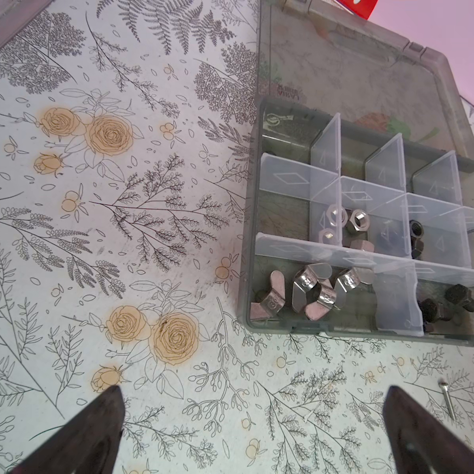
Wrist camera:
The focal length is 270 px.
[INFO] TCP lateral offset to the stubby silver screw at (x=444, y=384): Right: 19.7 centimeters
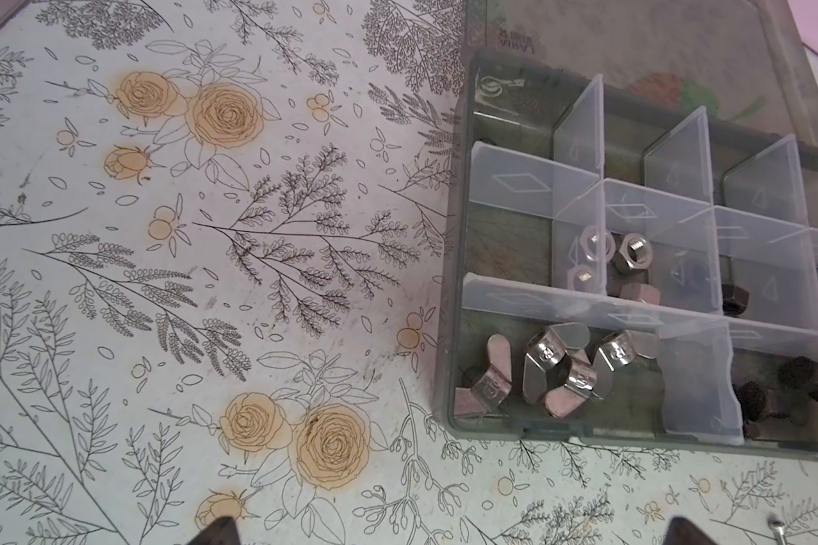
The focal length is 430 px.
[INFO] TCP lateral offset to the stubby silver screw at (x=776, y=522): Right: 20.3 centimeters
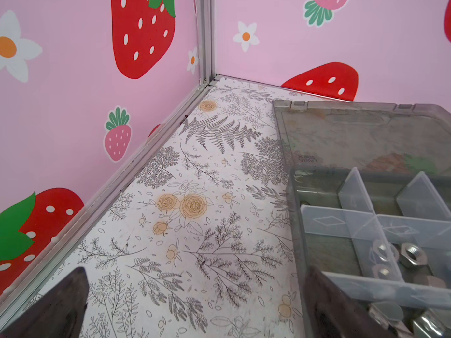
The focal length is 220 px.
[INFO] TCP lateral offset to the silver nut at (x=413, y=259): Right: 24.1 centimeters
